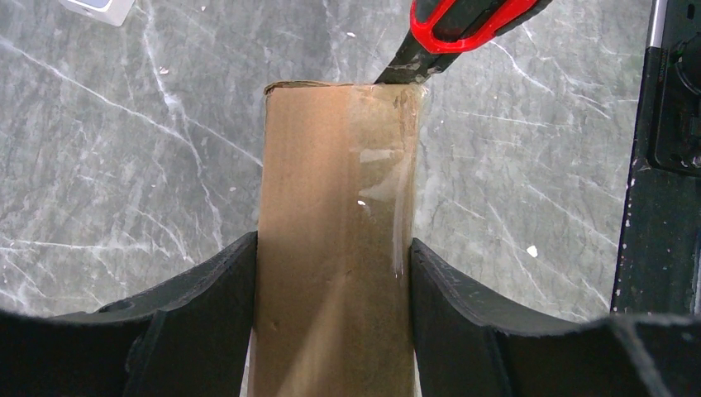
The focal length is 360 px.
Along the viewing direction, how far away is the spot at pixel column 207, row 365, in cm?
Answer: I'd estimate 9.0 centimetres.
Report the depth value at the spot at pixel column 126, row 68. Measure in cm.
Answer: It's roughly 35.0 centimetres from the lens.
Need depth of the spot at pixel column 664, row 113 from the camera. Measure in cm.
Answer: About 32.0 centimetres from the camera.
